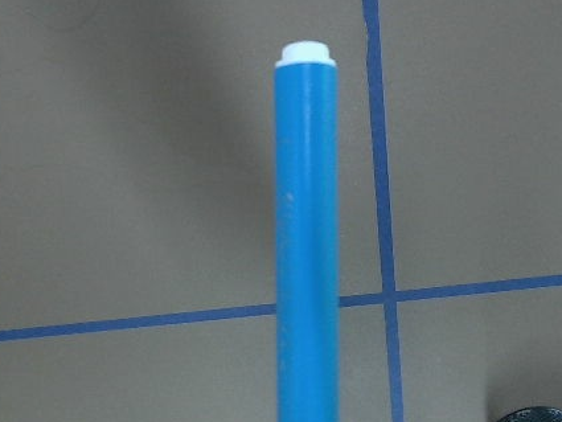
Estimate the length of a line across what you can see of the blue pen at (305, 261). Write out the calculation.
Real size ≈ 1.3 cm
Opposite edges: (276, 261), (336, 261)
Size in the image = 336 − 276 = 60 px
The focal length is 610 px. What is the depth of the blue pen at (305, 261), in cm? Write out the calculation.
Distance = focal length × real size ÷ size in the image = 610 × 1.3 ÷ 60 = 13.2 cm
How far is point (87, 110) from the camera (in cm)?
42.5
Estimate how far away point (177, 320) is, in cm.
49.0
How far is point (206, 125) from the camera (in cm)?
42.5
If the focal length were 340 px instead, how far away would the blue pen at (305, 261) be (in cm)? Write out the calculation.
Distance = focal length × real size ÷ size in the image = 340 × 1.3 ÷ 60 = 7.4 cm
